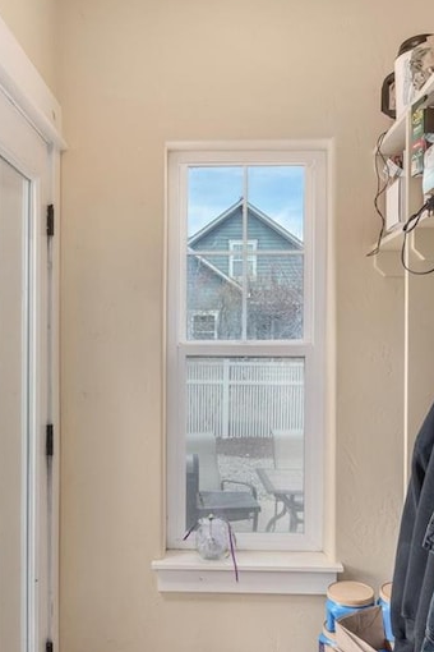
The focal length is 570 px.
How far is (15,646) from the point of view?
5.75ft

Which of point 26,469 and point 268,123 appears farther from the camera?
point 268,123

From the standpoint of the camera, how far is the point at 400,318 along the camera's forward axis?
2150mm

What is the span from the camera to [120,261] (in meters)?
2.18

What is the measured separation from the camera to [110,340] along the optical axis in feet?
7.11

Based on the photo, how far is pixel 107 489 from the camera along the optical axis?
2.14 metres

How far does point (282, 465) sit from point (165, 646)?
2.66 feet

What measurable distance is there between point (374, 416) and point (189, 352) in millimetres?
743

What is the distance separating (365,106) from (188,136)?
2.20 feet

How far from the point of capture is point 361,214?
2.16 metres

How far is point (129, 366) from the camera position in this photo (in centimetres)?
216

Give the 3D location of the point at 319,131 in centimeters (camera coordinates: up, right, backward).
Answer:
(73, 38, -218)

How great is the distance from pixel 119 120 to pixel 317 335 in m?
1.12

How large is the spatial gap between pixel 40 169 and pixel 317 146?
3.38 feet

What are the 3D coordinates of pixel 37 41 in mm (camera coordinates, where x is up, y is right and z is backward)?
(964, -614, -1959)

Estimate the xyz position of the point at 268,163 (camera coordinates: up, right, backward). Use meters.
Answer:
(0.63, 0.20, -2.26)

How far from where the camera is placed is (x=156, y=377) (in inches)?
84.9

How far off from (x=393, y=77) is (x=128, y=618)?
219 cm

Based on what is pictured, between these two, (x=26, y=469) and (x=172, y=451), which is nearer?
(x=26, y=469)

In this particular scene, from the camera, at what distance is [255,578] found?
6.82ft
